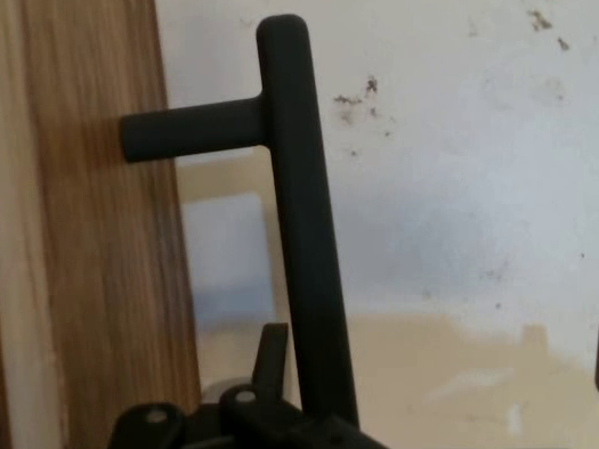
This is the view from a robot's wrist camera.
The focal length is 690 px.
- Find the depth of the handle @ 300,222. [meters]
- Approx. 0.183 metres.
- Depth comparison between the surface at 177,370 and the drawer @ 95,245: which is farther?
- The surface at 177,370.
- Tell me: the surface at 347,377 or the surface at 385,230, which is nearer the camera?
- The surface at 347,377.
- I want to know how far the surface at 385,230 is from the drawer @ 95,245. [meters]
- Approx. 0.117 metres.
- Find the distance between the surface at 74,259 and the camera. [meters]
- Approx. 0.153 metres.
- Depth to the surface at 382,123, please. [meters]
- Approx. 0.252 metres.
